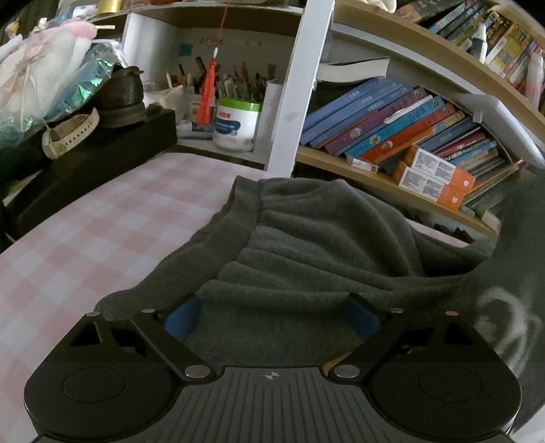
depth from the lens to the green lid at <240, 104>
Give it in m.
Looks like 0.415 m.
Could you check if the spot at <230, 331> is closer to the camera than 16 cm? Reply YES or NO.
YES
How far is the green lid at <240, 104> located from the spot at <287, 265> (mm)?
~358 mm
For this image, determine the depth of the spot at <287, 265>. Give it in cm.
Roughly 17.6 cm from the viewpoint.
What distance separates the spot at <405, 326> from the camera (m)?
The camera is 0.079 m from the spot at <405, 326>.
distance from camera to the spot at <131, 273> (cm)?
Somewhere near 16.6 cm.
